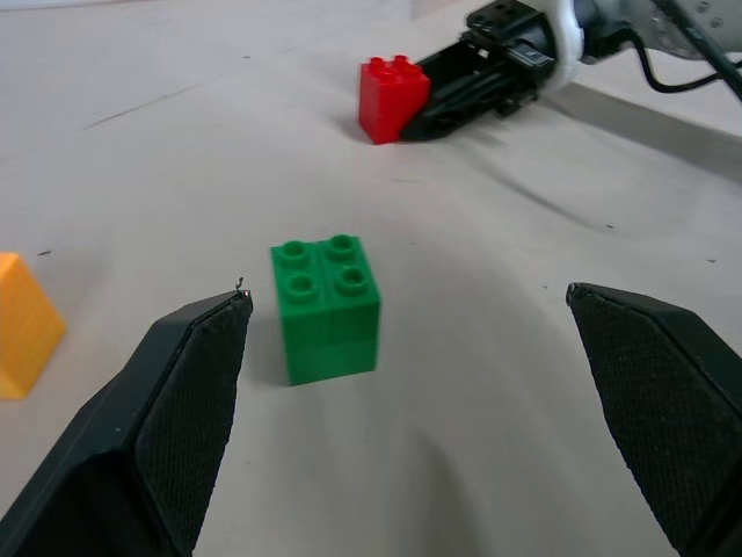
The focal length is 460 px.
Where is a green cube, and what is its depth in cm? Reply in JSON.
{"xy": [325, 308], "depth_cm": 13.5}
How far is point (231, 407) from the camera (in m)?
0.086
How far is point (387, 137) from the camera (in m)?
0.275
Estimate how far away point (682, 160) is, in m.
0.282
